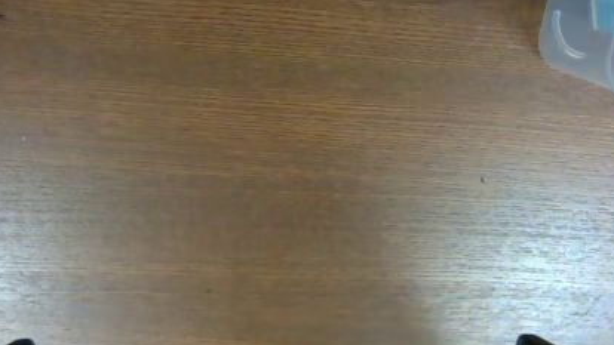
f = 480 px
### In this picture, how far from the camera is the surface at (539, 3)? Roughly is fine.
approximately 26 centimetres

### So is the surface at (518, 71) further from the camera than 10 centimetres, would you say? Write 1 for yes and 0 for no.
1

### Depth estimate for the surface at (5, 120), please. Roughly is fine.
approximately 26 centimetres

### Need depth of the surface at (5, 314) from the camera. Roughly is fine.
approximately 31 centimetres

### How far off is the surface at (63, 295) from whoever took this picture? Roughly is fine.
approximately 30 centimetres

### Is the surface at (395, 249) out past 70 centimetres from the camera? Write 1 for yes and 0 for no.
0

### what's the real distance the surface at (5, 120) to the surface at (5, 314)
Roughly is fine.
approximately 14 centimetres

